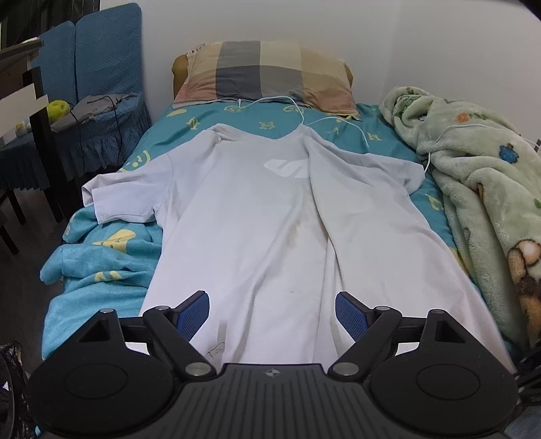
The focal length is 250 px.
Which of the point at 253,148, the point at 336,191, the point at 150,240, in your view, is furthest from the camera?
the point at 253,148

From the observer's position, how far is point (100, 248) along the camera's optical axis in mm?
246

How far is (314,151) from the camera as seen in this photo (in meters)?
0.474

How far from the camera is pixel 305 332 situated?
7.92 inches

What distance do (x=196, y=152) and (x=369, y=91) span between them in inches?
47.56

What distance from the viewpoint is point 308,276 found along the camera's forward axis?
24.8 centimetres

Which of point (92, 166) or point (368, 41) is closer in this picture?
point (92, 166)

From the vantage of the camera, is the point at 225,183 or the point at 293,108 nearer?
the point at 225,183

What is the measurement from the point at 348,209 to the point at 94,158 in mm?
964

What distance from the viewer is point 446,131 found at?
1.519ft

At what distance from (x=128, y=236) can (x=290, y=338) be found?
0.784ft

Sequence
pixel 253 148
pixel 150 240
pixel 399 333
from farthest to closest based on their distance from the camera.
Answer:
pixel 253 148, pixel 150 240, pixel 399 333

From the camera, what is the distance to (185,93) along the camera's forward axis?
2.680ft

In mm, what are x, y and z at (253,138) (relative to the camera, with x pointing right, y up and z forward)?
(-45, 219, 538)

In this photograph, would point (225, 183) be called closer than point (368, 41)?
Yes

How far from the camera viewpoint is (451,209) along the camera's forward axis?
41.4cm

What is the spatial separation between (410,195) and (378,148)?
0.771 ft

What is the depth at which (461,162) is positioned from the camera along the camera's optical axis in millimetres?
390

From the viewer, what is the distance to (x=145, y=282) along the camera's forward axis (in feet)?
0.782

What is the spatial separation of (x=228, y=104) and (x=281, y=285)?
75.5cm

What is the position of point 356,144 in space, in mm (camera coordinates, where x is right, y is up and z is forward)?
(234, 258, 649)

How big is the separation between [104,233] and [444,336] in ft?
1.311

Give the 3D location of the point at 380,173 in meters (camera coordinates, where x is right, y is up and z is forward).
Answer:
(0.206, 0.121, 0.443)
